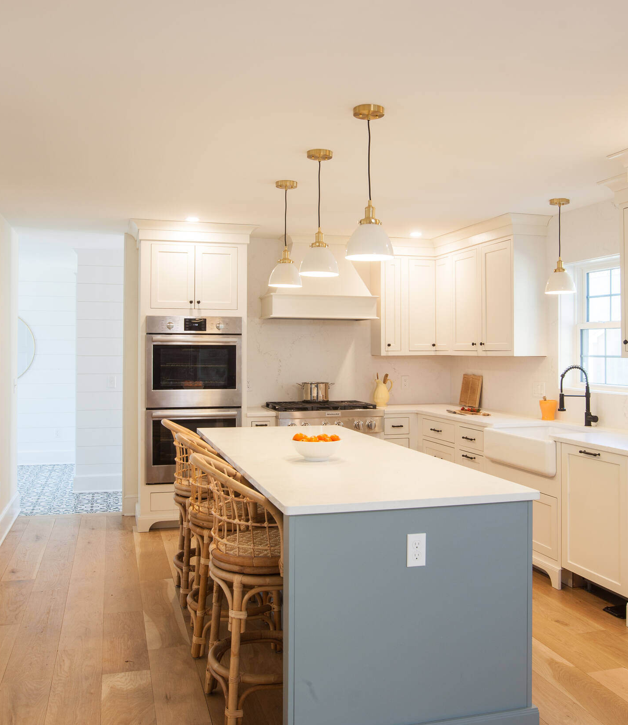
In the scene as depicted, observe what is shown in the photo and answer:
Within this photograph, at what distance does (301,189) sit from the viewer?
4.48m

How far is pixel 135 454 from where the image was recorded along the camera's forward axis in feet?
20.2

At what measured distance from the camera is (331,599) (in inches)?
87.6

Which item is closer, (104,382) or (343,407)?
(343,407)

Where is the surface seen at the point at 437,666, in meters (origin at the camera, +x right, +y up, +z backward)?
(0.42, -1.02, -2.32)

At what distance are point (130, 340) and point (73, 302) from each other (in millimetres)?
2972

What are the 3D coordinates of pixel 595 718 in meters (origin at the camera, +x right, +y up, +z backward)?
(1.04, -1.32, -2.52)

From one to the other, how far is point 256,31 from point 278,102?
611 millimetres

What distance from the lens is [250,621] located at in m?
3.62

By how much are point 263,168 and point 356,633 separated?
2.63 meters

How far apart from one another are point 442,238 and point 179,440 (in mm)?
3334

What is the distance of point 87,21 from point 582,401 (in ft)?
12.7

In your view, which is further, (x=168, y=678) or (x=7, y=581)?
(x=7, y=581)

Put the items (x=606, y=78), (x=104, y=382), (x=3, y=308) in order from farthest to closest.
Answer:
1. (x=104, y=382)
2. (x=3, y=308)
3. (x=606, y=78)

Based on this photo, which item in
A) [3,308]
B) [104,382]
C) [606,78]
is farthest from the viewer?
[104,382]

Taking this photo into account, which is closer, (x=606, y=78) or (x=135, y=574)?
(x=606, y=78)

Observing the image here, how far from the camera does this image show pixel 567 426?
185 inches

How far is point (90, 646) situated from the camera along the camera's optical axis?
10.7ft

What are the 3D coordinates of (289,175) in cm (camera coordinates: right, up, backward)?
(-13, 105, -413)

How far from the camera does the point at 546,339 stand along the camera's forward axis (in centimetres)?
524

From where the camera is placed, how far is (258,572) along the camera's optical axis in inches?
97.0

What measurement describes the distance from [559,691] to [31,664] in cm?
225

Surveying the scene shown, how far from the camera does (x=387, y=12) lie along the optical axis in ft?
7.26
